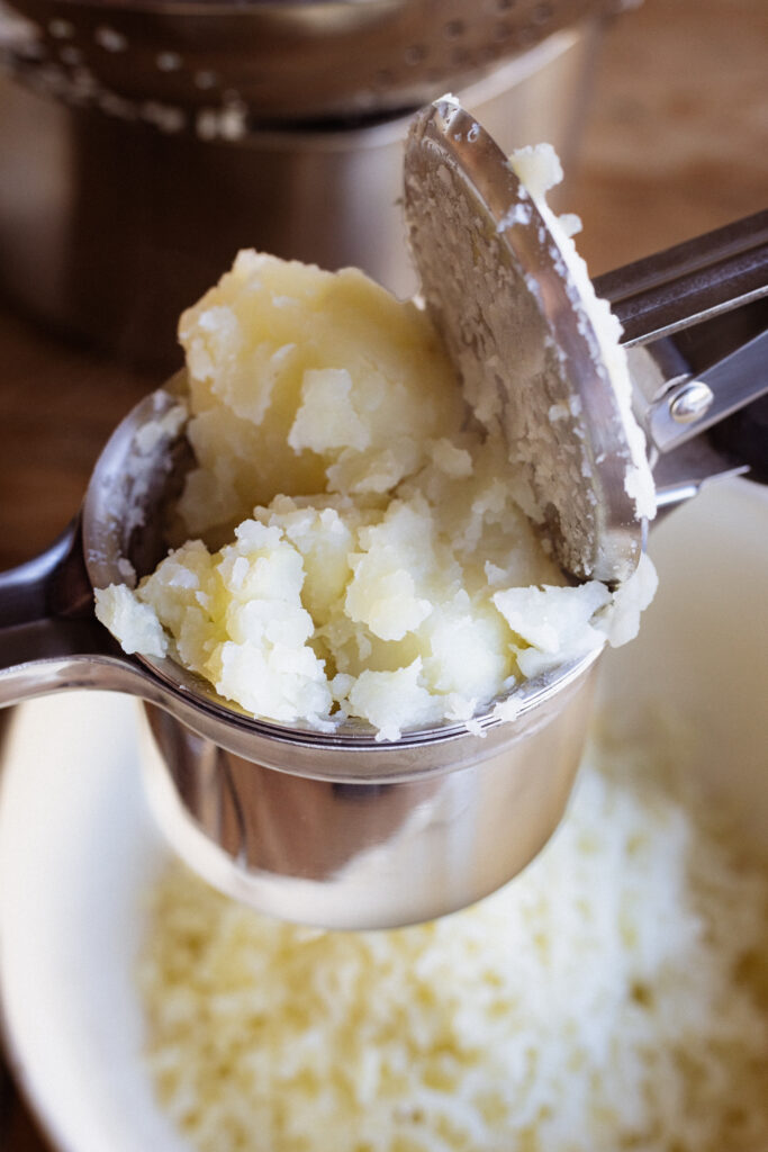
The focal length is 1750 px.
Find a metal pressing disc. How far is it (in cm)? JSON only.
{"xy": [522, 340], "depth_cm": 25.8}
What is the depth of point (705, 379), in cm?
30.3
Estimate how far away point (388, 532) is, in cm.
28.0
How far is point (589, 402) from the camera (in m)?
0.245
